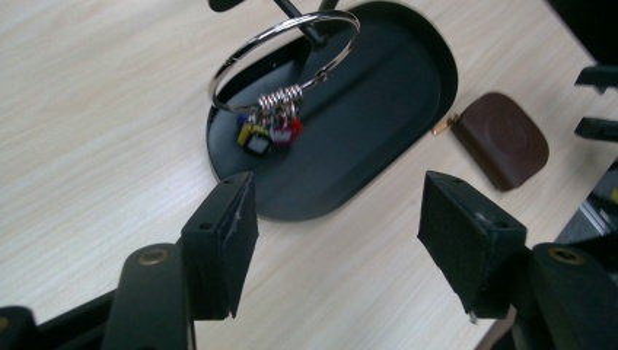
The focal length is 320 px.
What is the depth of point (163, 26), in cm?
30.6
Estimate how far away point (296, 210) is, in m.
0.30
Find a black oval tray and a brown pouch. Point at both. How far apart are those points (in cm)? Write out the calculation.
Black oval tray: pixel (385, 96), depth ≈ 35.2 cm
Brown pouch: pixel (496, 131), depth ≈ 35.2 cm
Difference across the image ≈ 13.1 cm
Depth difference = 35.2 − 35.2 = 0.0 cm
Distance = √(difference across the image² + depth difference²) = √(13.1² + 0.0²) = 13.1 cm
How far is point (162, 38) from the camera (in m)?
0.30
